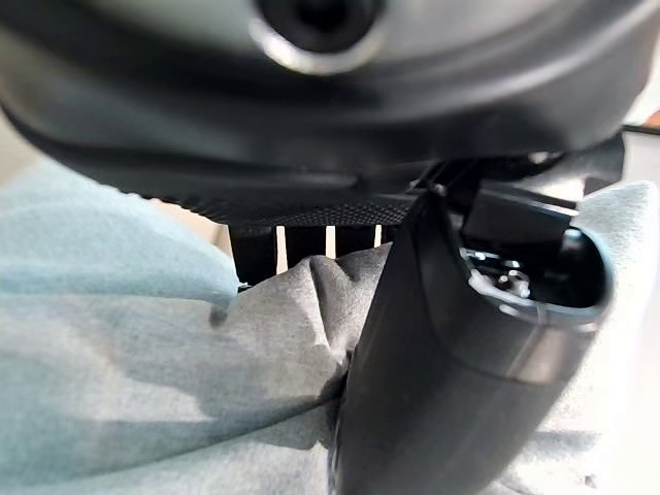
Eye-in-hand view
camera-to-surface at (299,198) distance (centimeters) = 7.2
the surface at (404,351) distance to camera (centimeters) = 7.3
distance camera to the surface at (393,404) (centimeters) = 7.9
